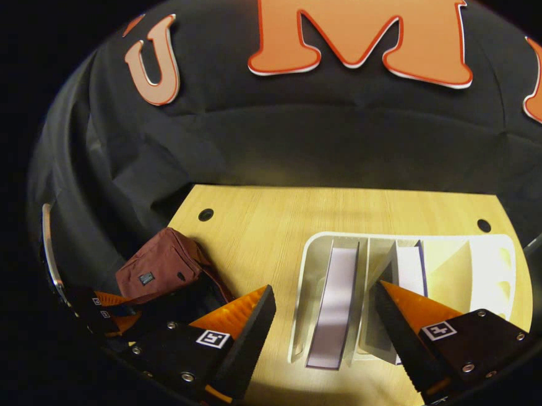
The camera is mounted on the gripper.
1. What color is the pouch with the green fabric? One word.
Red
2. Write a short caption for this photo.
A robot gripper reaches over a wooden surface holding a pale organizer and a dark red pouch.
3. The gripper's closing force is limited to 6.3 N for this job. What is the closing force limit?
The closing force is limited to 6.3 N.
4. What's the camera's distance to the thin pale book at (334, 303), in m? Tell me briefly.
Its depth is about 0.161 m.
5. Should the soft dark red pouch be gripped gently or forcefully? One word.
Gently
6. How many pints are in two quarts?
Four pints
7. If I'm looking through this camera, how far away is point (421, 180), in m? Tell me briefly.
That's 0.401 m.
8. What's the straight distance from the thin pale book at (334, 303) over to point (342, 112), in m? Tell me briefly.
Close to 0.323 m.
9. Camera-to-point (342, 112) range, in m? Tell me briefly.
0.295 m, roughly.
